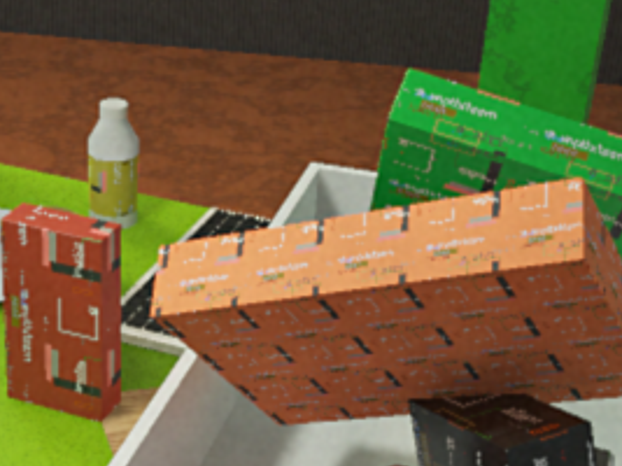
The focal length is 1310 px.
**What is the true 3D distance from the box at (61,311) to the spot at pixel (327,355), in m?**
0.284m

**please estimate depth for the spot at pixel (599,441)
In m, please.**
1.141m

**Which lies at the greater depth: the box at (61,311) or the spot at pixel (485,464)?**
the box at (61,311)

